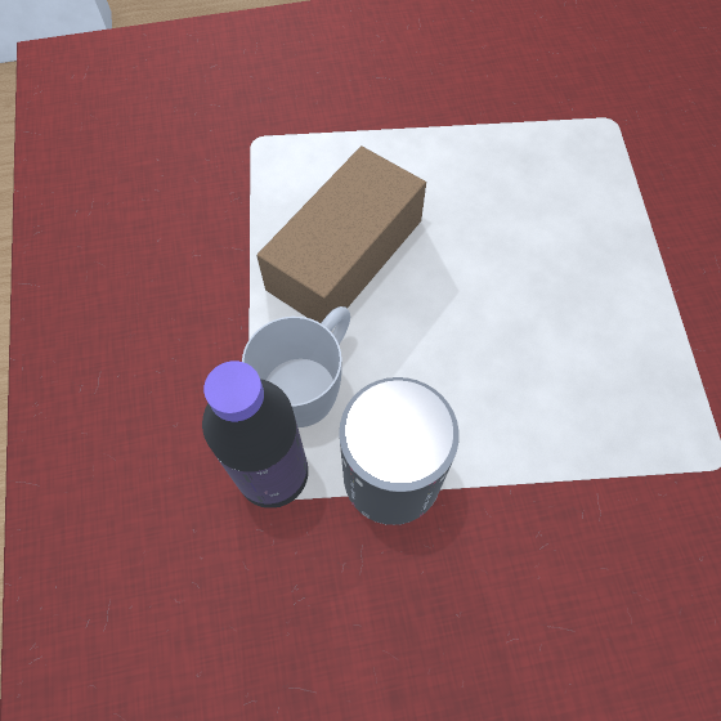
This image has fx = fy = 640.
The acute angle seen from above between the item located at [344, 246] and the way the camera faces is 36°.
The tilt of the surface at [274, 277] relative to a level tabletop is 90°.
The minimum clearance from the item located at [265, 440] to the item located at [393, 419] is 1.1in.
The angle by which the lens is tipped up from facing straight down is 25°.
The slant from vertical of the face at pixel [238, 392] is 90°.
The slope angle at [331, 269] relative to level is 0°.
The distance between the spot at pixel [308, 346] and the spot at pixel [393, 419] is 5.6in.
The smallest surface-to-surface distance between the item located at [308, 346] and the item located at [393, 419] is 1.1in.
